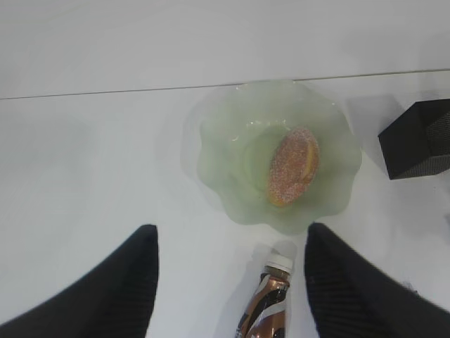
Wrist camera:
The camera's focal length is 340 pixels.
Operator: Ignore everything else; how wide is the bread at 292,165?
A: 3.9cm
B: 9.0cm
C: 5.9cm
Robot: C
Operator: What's the physical length of the bread at 292,165?
A: 3.6cm
B: 6.5cm
C: 11.6cm
D: 2.0cm
Robot: C
Operator: the depth at the coffee at 271,310?
A: 127.1cm
B: 40.6cm
C: 71.8cm
Robot: B
